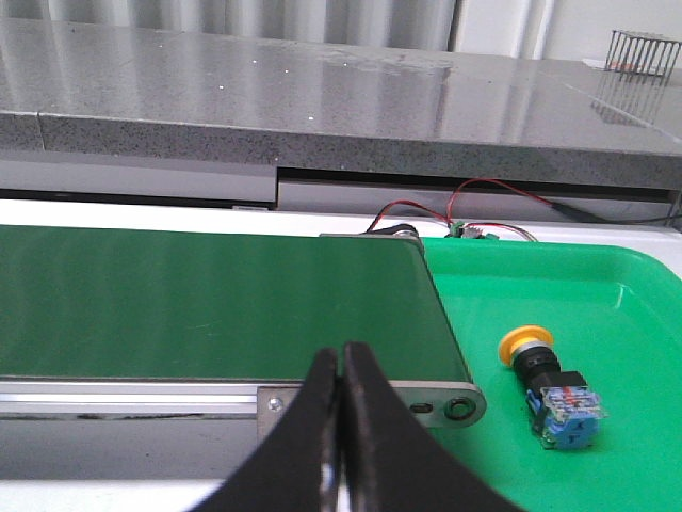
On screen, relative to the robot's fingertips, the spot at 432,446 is lower.
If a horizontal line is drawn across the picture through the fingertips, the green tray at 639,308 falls above it.
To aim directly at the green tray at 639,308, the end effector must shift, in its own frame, down.
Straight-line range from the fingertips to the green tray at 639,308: 419 mm.
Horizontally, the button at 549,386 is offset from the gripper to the right.
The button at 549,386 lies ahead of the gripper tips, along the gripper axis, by 173 mm.
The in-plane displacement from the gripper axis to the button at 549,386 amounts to 124 mm to the right and 123 mm down.
